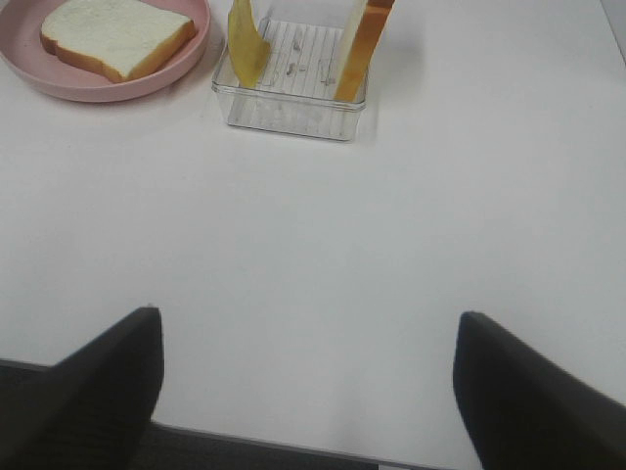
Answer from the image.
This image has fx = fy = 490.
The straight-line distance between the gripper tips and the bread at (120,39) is 44.0 cm.
